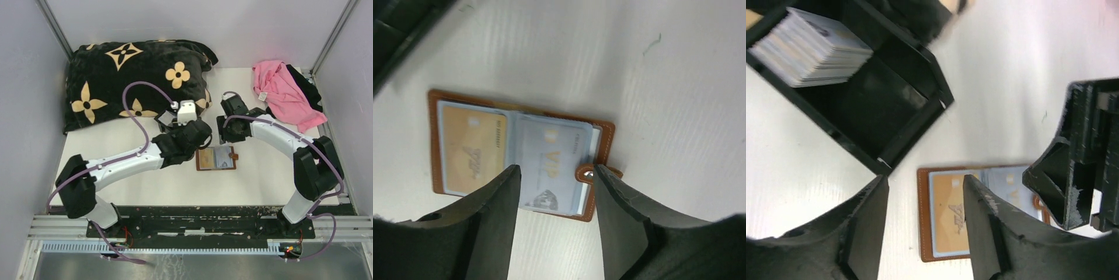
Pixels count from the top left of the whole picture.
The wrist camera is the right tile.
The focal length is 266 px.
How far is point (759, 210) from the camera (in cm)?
28.1
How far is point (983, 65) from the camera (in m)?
0.342
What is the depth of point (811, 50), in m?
0.240
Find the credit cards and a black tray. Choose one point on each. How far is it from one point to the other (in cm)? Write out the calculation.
Credit cards: pixel (809, 45), depth ≈ 24.0 cm
Black tray: pixel (842, 139), depth ≈ 23.1 cm
Offset in the image plane ≈ 9.2 cm
Depth offset = 24.0 − 23.1 = 0.9 cm
Straight-line distance = √(offset in the image plane² + depth offset²) = √(9.2² + 0.9²) = 9.2 cm
